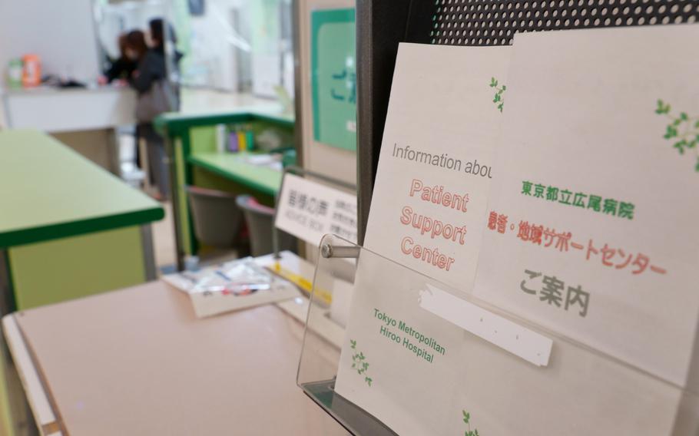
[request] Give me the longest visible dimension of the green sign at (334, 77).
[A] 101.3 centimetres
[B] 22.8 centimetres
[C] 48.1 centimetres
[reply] C
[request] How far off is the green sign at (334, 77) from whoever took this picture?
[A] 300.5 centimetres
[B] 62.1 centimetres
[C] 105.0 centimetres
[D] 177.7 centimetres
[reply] A
